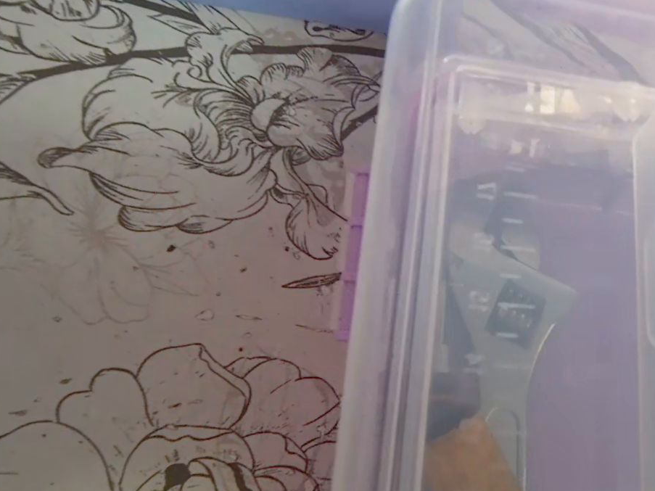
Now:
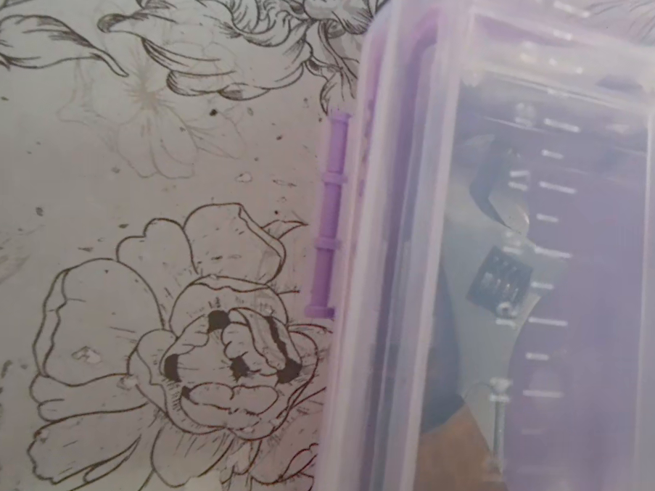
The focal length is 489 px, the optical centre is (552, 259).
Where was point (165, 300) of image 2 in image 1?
[115, 460]
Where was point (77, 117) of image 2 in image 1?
[10, 263]
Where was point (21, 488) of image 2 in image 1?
out of view
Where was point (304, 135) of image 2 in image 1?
[270, 266]
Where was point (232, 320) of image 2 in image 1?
[192, 472]
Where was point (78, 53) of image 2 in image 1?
[14, 191]
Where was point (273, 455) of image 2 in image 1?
out of view
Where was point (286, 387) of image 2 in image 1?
out of view
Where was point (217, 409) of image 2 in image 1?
out of view
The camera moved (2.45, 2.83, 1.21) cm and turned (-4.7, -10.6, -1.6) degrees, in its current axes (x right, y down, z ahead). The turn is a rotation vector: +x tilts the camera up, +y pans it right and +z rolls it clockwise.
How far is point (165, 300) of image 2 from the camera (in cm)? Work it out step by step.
In image 1: (115, 460)
Lens distortion: small, but non-square pixels can throw off triangulation
Depth by eye: about 16.5 cm
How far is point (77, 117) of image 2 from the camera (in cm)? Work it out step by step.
In image 1: (10, 263)
Lens distortion: small, but non-square pixels can throw off triangulation
Depth by eye: about 16.4 cm
